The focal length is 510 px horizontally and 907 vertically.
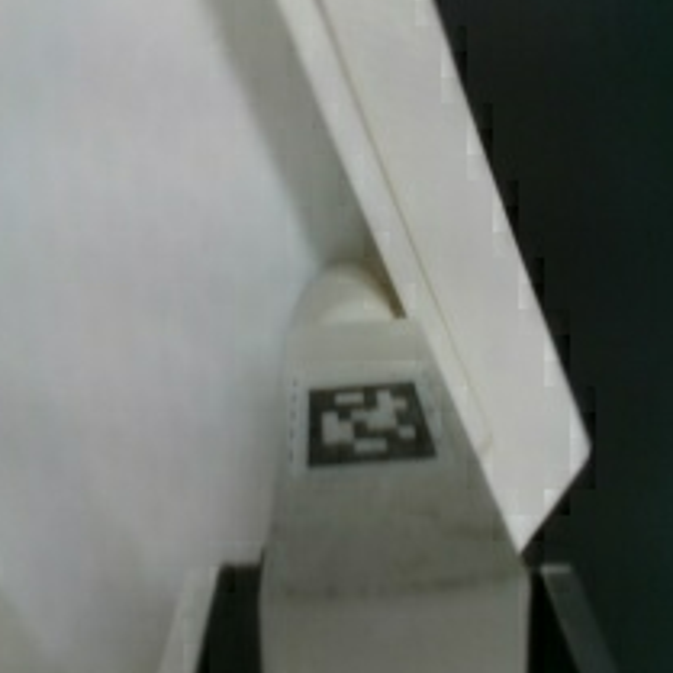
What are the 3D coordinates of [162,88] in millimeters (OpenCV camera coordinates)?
(-46, -37, 134)

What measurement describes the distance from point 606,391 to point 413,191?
0.287 feet

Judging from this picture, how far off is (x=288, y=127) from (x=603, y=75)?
0.303 ft

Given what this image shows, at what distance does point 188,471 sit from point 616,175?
0.452ft

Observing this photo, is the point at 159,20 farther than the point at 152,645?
No

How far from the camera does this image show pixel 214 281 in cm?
14.3

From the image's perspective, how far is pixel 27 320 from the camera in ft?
0.458

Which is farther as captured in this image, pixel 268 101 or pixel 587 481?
pixel 587 481

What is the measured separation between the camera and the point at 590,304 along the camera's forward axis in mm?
159

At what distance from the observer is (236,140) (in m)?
0.138

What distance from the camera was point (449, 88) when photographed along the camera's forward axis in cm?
11.6

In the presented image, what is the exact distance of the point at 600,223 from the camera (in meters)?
0.155

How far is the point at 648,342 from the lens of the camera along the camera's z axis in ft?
0.534

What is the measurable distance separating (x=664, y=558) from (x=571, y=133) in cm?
9.3

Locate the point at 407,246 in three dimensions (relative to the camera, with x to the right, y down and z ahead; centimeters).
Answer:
(1.7, -1.2, 12.1)

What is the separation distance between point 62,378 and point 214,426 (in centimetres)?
4.2

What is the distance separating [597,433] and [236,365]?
0.382 ft

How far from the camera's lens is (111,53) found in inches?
5.18

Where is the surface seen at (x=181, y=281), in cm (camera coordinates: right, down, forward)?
(-4.3, -0.9, 14.2)

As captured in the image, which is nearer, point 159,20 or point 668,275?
point 159,20

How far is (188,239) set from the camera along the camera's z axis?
0.141 meters
